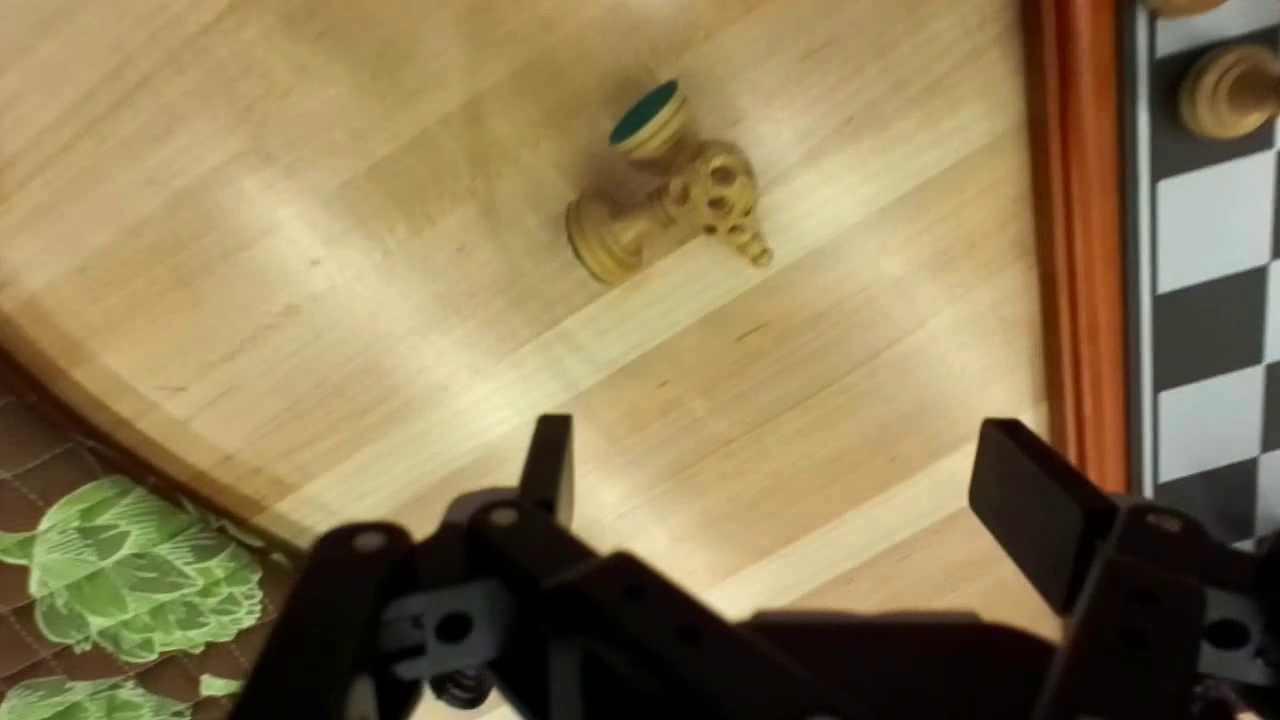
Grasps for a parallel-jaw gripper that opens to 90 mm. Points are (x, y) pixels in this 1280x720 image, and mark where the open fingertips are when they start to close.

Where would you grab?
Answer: [[547, 283], [770, 126]]

